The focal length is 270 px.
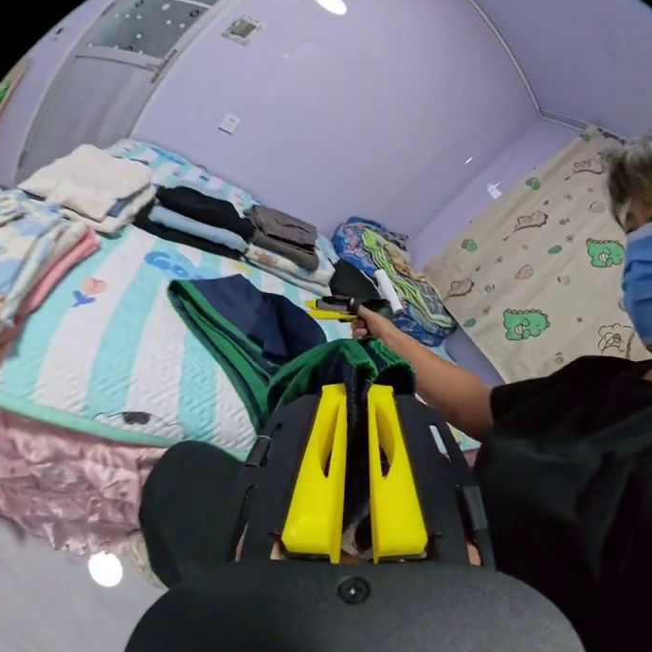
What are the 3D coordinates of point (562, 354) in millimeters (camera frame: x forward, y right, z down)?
(1136, 1339, 95)

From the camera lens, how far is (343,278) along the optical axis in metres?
1.334

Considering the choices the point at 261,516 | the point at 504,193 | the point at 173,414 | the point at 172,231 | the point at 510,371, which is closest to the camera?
the point at 261,516

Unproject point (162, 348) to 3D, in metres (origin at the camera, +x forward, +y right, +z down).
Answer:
(0.473, -0.320, 0.030)

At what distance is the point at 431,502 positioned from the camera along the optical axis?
59 millimetres

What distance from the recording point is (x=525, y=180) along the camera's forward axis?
5.280 ft

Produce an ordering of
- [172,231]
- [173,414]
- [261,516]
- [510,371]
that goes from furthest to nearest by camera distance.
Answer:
[510,371] > [172,231] > [173,414] > [261,516]

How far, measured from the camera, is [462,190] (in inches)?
85.99

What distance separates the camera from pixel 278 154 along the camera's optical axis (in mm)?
1778

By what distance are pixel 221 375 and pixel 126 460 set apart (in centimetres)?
24.5

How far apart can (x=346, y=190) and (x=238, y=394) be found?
201.5 cm

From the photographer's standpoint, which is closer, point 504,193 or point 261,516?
point 261,516

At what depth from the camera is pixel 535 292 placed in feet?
4.422

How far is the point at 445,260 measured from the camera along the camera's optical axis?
78.47 inches

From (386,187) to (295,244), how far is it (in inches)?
57.63

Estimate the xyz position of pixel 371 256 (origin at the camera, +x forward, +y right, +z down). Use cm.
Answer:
(190.2, 32.0, -51.0)

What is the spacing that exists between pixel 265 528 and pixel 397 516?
36mm

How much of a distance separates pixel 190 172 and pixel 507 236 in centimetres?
218.5

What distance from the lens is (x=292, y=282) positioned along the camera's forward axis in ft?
3.744

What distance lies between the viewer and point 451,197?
7.396 ft

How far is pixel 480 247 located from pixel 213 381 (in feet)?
6.574

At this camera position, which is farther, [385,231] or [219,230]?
[385,231]
